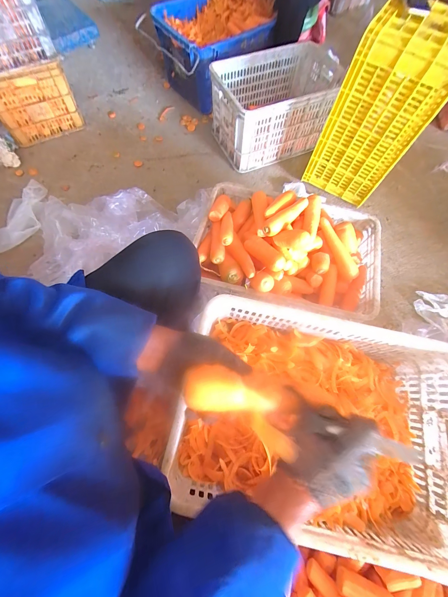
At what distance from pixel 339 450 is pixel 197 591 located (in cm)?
19.3

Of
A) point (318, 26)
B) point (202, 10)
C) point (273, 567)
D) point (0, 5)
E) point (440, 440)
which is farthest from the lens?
point (318, 26)

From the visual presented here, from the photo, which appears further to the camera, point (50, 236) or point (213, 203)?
point (50, 236)

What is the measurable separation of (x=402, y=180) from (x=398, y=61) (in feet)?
2.257

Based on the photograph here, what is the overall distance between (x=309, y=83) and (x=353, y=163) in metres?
0.572

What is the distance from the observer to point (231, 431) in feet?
1.754

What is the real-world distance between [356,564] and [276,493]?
1.478 ft

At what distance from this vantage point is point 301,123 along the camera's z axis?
1.052 meters

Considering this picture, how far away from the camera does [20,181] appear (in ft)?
3.477

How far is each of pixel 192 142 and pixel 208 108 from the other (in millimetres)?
277

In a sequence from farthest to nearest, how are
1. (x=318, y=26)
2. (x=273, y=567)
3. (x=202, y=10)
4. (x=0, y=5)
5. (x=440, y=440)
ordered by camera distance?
1. (x=318, y=26)
2. (x=202, y=10)
3. (x=0, y=5)
4. (x=440, y=440)
5. (x=273, y=567)

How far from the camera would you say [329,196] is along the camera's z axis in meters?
1.118

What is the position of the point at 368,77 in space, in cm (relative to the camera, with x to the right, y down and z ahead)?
(43.6, -66.6, 71.5)

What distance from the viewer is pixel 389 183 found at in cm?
122.2

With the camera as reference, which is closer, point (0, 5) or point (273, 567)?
point (273, 567)

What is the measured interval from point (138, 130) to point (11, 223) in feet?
2.527

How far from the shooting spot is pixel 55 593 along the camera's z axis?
156 millimetres

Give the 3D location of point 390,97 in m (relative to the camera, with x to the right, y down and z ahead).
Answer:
(0.517, -0.623, 0.735)

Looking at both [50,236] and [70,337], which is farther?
[50,236]

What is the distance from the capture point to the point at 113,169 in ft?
3.873

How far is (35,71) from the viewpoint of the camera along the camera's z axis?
38.19 inches

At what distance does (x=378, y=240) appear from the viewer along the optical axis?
0.693m

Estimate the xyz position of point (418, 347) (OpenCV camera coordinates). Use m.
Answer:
(0.456, 0.116, 0.557)
